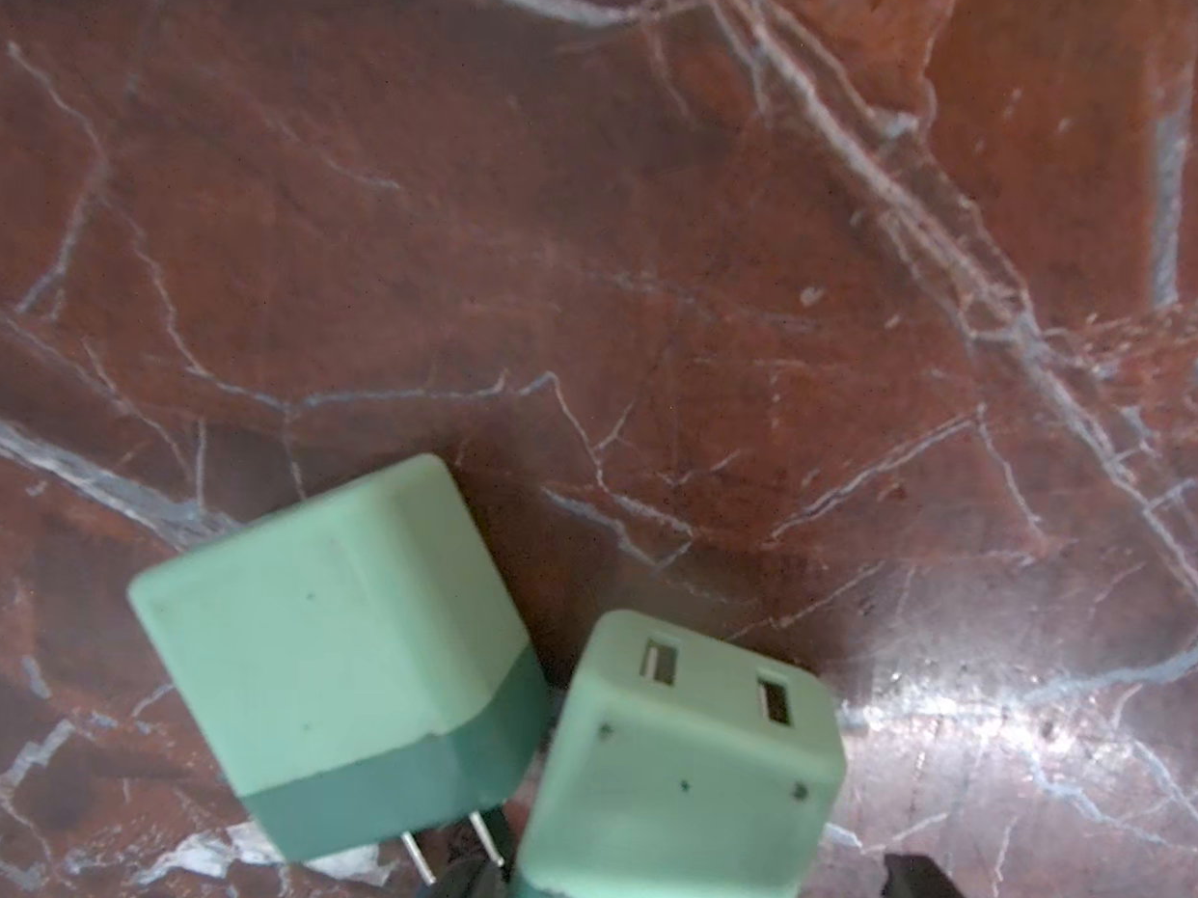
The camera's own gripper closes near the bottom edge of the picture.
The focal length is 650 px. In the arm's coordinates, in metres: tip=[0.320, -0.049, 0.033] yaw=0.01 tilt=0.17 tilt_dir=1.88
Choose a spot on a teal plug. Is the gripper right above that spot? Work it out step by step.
Teal plug: pixel (337, 634)
Going straight down, the gripper lands at: (689, 890)
Offset right in the picture ≈ -0.045 m
Offset up in the picture ≈ 0.039 m
Picture right, in the arm's axes = (cos(yaw), sin(yaw)) = (cos(0.01), sin(0.01)) = (1.000, 0.010)
Picture up, in the arm's axes = (-sin(yaw), cos(yaw)) = (-0.010, 1.000)
Move = offset right * picture right + offset up * picture up = -0.045 * (1.000, 0.010) + 0.039 * (-0.010, 1.000) = (-0.045, 0.039) m
New position = tip + move = (0.320, -0.049) + (-0.045, 0.039) = (0.275, -0.010) m
Length of the move = sqrt((-0.045)^2 + 0.039^2) = 0.060 m
Lined up (within 0.02 m)? 0.060 >= 0.02, so no
